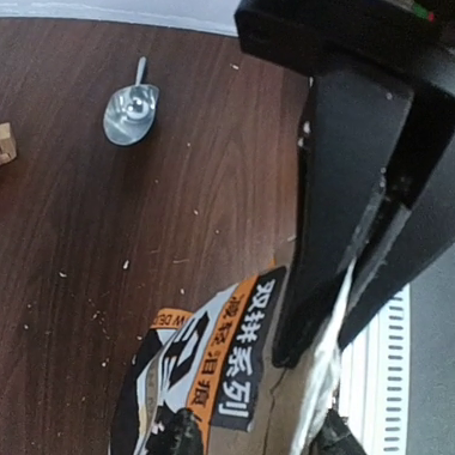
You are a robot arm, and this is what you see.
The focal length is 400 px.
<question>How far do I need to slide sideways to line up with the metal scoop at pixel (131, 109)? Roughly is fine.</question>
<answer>Approximately 14 cm left.</answer>
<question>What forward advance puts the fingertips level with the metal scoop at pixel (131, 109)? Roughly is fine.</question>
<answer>38 cm forward.</answer>
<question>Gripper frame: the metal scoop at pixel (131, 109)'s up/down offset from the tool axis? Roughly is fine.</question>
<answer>About 2 cm up.</answer>
